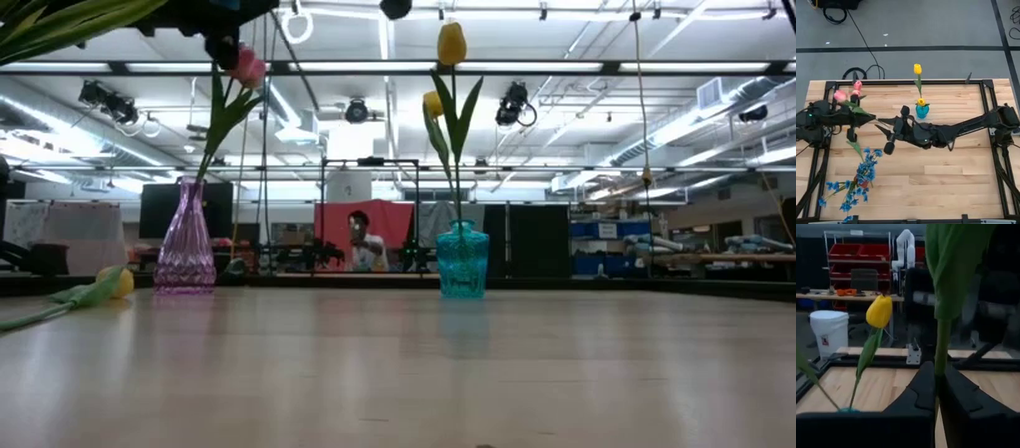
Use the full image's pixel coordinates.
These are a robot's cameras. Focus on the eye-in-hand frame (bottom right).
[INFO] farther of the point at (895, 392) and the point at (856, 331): The point at (856, 331).
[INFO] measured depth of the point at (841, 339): 8.1 feet.
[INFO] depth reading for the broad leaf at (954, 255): 0.2 feet.
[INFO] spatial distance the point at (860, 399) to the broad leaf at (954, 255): 1.9 feet.
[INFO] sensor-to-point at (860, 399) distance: 1.9 feet.
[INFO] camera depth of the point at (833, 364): 2.5 feet.
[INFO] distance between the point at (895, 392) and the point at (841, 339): 6.6 feet.
